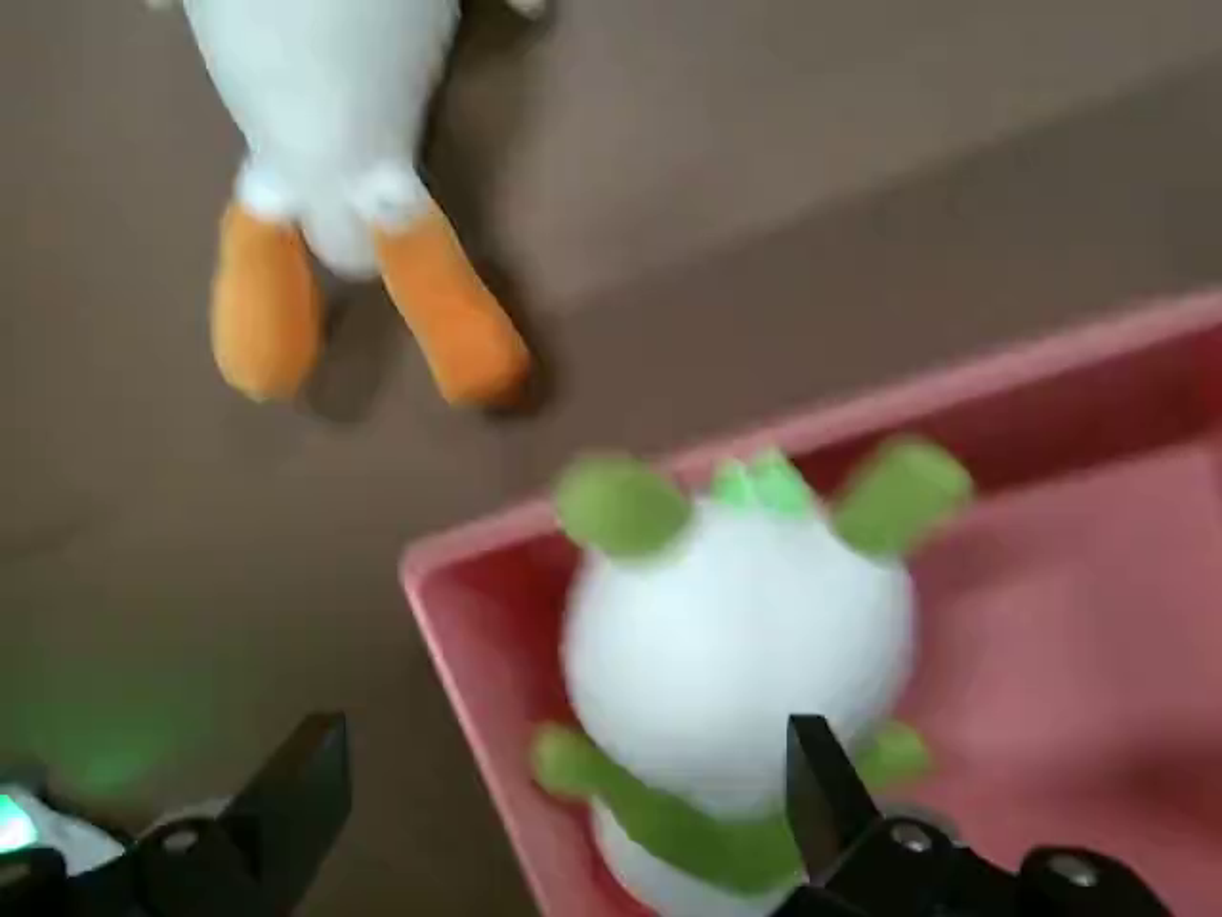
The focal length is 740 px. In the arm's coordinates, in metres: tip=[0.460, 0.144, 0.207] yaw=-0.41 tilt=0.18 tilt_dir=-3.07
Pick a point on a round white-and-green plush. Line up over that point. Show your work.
Round white-and-green plush: at (737, 648)
Going straight down, the gripper lands at: (619, 604)
Gap right in the image ≈ 0.034 m
Gap up in the image ≈ -0.009 m
Image right, in the arm's axes = (cos(yaw), sin(yaw)) = (cos(-0.41), sin(-0.41)) = (0.917, -0.399)
Image up, in the arm's axes = (-sin(yaw), cos(yaw)) = (0.399, 0.917)
Move = gap right * image right + gap up * image up = 0.034 * (0.917, -0.399) + (-0.009) * (0.399, 0.917) = (0.028, -0.022) m
New position = tip + move = (0.460, 0.144) + (0.028, -0.022) = (0.488, 0.122) m
Length of the move = sqrt(0.028^2 + (-0.022)^2) = 0.036 m
Lined up to begin with (within 0.02 m)? 0.036 >= 0.02, so no
